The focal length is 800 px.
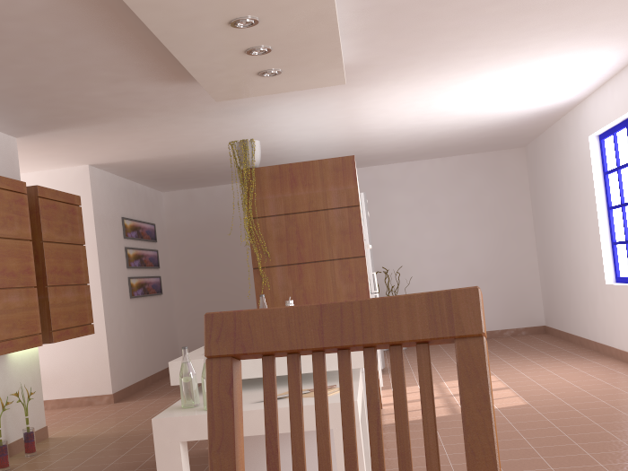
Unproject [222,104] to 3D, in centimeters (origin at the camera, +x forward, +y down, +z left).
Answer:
(622, -102, 72)

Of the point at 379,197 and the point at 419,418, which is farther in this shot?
the point at 379,197

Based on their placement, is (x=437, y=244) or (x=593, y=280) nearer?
(x=593, y=280)

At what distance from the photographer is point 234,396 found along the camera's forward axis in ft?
3.10

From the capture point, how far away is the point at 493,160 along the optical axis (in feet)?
35.8

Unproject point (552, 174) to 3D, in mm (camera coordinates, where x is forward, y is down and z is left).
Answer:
(9507, -709, -2780)

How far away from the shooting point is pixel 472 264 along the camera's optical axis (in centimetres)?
1086

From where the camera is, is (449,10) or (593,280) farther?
(593,280)

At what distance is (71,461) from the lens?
5.35 meters

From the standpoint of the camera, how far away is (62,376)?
8141 mm

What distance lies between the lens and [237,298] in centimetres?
1107

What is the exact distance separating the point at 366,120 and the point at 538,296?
4.46 m

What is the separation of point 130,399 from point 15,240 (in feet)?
10.8

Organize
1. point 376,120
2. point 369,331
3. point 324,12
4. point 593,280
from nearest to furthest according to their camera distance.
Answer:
point 369,331 < point 324,12 < point 376,120 < point 593,280

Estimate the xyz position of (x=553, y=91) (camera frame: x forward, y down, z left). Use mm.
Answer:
(7310, -1282, -2136)

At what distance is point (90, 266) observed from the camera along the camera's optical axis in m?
8.17

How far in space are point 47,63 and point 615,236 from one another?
5574 millimetres

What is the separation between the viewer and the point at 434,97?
6920mm

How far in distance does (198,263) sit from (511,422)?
662 centimetres

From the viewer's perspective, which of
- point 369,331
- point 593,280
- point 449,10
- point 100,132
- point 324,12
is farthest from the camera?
point 593,280

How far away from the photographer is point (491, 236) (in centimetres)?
1086

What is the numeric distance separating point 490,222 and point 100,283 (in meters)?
5.38

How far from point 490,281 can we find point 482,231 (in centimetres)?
67
